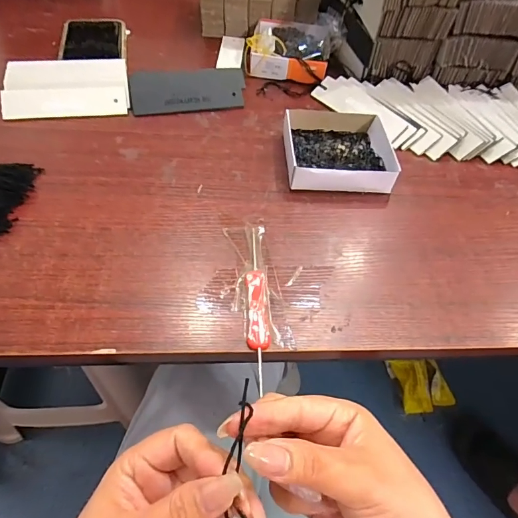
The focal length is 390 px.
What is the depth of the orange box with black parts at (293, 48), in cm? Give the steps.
Edge pixels: (245, 55), (329, 55)
Actual span ≈ 11.2 cm
Apparent span = 329 − 245 = 84 px
Depth = focal length × actual span / apparent span = 390 × 11.2 / 84 = 52.0 cm
